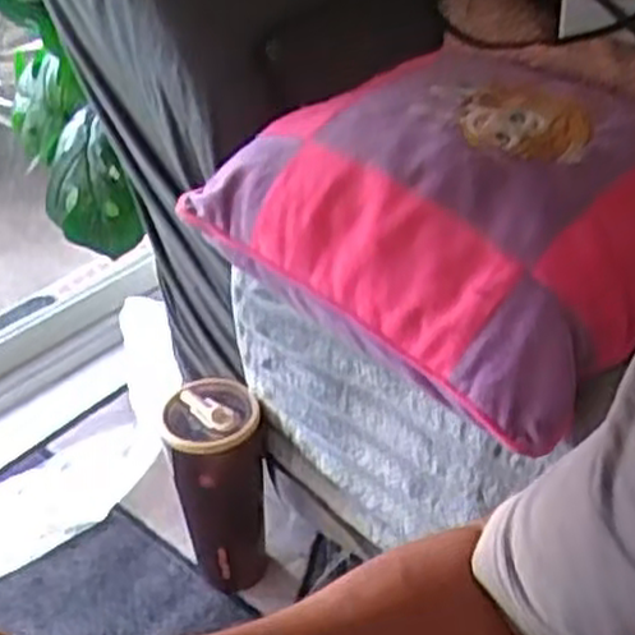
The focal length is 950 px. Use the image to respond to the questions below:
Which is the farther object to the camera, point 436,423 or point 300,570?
point 300,570

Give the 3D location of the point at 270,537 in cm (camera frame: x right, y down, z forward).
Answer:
(-5.0, 23.4, 101.4)

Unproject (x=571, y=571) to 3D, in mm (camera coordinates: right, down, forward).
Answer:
(97, 97, 362)

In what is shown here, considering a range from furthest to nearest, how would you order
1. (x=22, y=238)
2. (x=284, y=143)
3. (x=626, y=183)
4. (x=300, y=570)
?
(x=22, y=238) → (x=300, y=570) → (x=284, y=143) → (x=626, y=183)

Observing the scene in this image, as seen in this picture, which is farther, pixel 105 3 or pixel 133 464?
pixel 133 464

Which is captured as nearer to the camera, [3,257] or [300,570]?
[300,570]

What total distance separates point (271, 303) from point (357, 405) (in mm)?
107

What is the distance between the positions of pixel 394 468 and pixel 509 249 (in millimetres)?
223

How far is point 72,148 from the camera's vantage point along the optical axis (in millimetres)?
899

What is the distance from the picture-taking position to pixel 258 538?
958 millimetres

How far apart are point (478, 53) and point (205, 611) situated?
23.16 inches

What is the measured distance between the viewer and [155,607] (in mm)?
942

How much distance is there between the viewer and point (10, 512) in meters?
1.018

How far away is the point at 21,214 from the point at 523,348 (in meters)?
1.441

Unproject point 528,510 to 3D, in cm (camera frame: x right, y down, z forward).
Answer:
(8.9, 8.1, 39.9)

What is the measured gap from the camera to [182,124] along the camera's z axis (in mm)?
757

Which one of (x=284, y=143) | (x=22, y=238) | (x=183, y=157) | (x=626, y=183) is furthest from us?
(x=22, y=238)

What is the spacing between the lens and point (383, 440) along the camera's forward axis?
0.737 m

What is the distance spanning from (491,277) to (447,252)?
0.033 m

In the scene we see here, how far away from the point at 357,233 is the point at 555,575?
317 mm

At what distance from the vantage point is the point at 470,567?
41.4 cm

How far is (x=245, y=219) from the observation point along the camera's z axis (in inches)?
27.10

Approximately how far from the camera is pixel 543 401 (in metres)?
0.579
